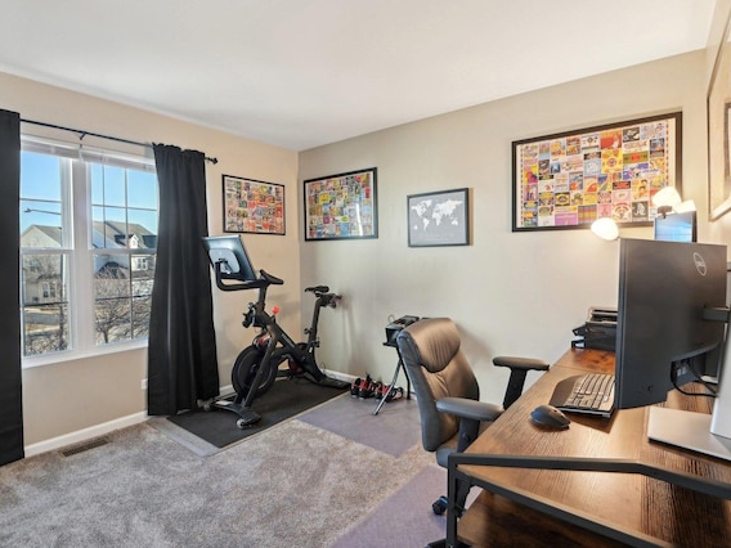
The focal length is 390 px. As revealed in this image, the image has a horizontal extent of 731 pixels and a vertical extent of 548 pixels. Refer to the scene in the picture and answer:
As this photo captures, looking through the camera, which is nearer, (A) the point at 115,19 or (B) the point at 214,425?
(A) the point at 115,19

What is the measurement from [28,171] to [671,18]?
3.99 meters

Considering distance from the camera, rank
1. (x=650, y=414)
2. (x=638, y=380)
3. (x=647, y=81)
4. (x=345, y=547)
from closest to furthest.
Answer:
1. (x=638, y=380)
2. (x=650, y=414)
3. (x=345, y=547)
4. (x=647, y=81)

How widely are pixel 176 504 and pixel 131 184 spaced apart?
2433mm

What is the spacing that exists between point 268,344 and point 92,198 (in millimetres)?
1771

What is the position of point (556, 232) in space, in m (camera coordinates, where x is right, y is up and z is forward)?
(1.37, 0.30, 2.87)

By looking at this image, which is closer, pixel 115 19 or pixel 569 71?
pixel 115 19

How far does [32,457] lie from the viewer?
256 centimetres

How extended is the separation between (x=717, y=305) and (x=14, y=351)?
137 inches

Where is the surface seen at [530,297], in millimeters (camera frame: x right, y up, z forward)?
(1242, -179, 3000)

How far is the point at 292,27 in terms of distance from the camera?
208 cm

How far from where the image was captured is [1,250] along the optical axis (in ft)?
7.88

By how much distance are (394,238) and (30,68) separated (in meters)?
2.89

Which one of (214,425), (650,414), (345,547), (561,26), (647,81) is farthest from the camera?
(214,425)

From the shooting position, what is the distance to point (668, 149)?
2.49m

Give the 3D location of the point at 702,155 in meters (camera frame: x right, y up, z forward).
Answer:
(2.00, 0.71, 2.39)

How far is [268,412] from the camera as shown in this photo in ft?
10.9

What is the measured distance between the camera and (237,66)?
2475 mm

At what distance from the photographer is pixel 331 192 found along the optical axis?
4.13 m

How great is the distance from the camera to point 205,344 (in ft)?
11.3

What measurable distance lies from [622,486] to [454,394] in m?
1.02

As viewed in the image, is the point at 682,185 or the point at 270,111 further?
the point at 270,111

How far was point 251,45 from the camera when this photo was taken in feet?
7.35
